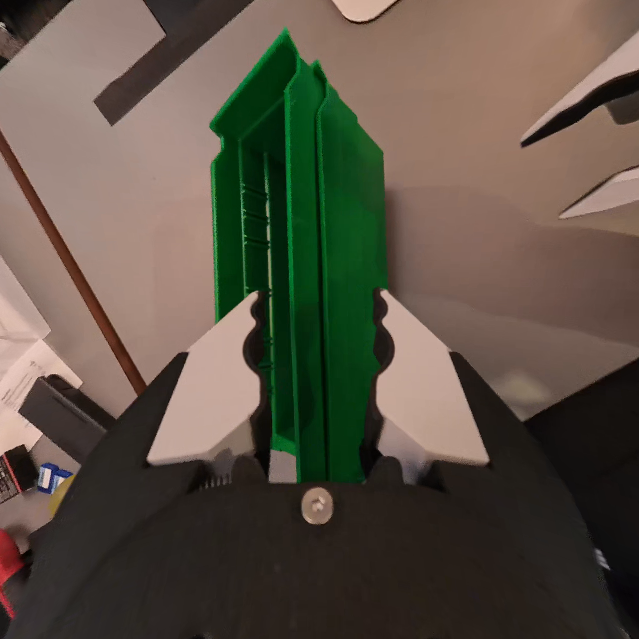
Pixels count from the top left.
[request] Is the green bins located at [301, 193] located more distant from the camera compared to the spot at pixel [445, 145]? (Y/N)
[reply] N
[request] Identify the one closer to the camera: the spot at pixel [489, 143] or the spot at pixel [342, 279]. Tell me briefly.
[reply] The spot at pixel [342, 279] is closer.
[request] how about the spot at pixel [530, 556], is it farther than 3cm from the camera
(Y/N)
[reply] Y
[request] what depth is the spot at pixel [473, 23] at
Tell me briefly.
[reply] Its depth is about 28.7cm.
